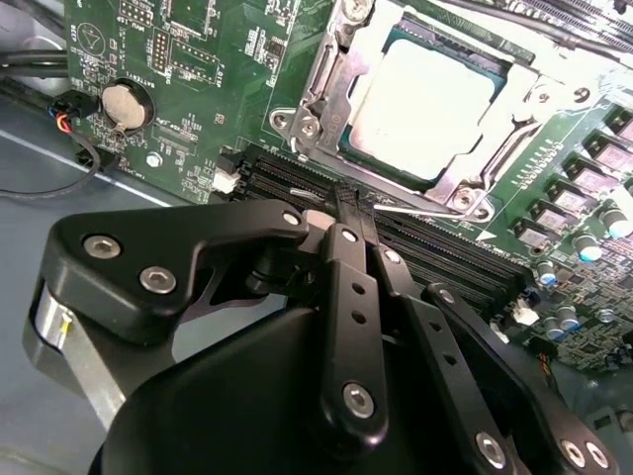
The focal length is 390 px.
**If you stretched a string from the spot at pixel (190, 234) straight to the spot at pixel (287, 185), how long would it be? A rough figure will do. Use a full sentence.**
Measured point to point, the spot at pixel (190, 234) and the spot at pixel (287, 185) are 10 cm apart.

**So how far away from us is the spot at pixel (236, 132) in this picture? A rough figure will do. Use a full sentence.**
In camera coordinates, the spot at pixel (236, 132) has a depth of 17 cm.

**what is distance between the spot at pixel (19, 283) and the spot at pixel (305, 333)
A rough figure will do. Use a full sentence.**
In the real scene, the spot at pixel (19, 283) and the spot at pixel (305, 333) are separated by 12 cm, point to point.

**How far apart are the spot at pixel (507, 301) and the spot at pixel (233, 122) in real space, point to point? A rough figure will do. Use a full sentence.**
The distance separating the spot at pixel (507, 301) and the spot at pixel (233, 122) is roughly 15 cm.

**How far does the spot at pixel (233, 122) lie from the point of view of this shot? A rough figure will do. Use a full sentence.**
The estimated depth of the spot at pixel (233, 122) from the camera is 17 cm.

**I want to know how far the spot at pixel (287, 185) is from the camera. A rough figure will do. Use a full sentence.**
Seen from the camera, the spot at pixel (287, 185) lies at a depth of 18 cm.

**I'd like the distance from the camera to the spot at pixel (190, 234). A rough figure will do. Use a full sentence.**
The spot at pixel (190, 234) appears at a camera distance of 9 cm.

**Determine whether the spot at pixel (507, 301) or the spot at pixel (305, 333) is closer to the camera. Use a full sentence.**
In the comparison between the spot at pixel (507, 301) and the spot at pixel (305, 333), the closer to the camera is the spot at pixel (305, 333).

